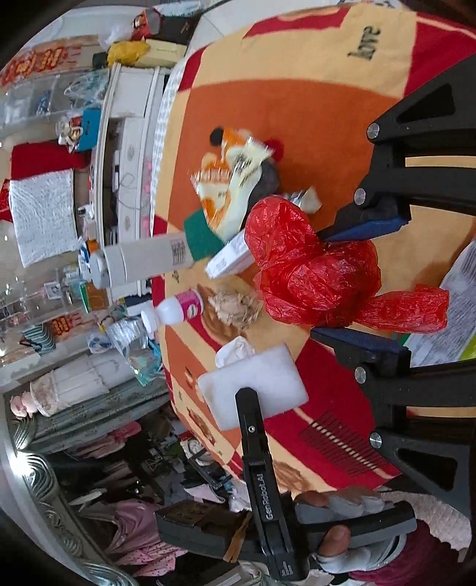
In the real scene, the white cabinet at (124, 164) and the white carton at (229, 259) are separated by 157.5 cm, point to point.
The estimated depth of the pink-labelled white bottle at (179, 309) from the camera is 36.3 cm.
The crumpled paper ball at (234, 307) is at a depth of 27.2 cm.
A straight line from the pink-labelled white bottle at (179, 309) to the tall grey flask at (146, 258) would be 10.5 cm long.
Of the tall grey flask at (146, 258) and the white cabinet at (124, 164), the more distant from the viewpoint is the white cabinet.
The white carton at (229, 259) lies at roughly 23.5 cm from the camera.
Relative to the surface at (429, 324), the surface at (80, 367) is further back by 174.1 cm.
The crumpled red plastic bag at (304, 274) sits 9.4 cm from the camera.
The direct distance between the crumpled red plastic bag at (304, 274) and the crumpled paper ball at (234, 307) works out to 18.6 cm.
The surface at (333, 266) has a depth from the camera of 9.0 cm.
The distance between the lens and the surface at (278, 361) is 17.7 cm.
